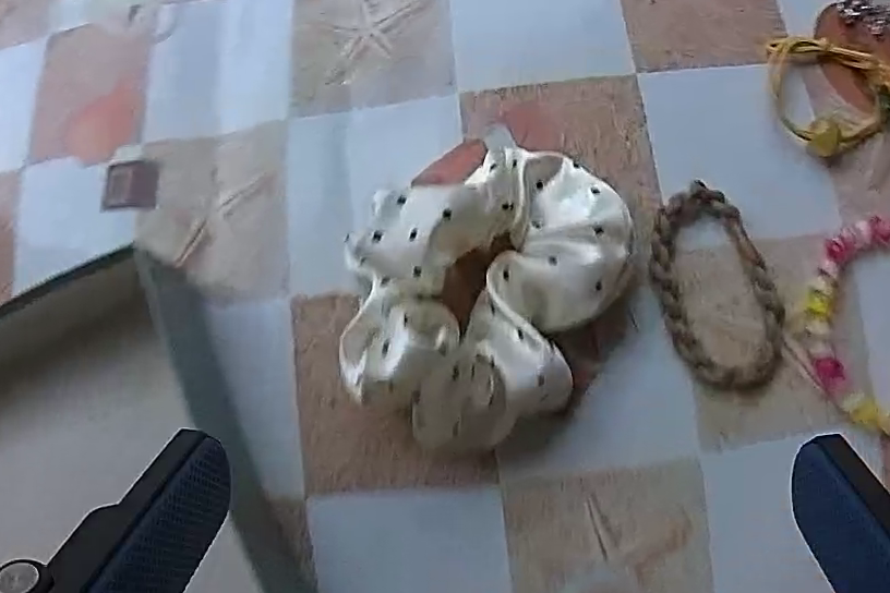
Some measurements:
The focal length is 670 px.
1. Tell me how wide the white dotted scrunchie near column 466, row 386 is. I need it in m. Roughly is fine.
0.06 metres
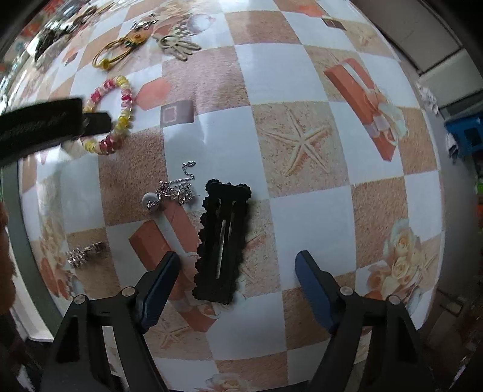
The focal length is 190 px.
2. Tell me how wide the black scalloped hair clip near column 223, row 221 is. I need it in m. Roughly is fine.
0.03 metres
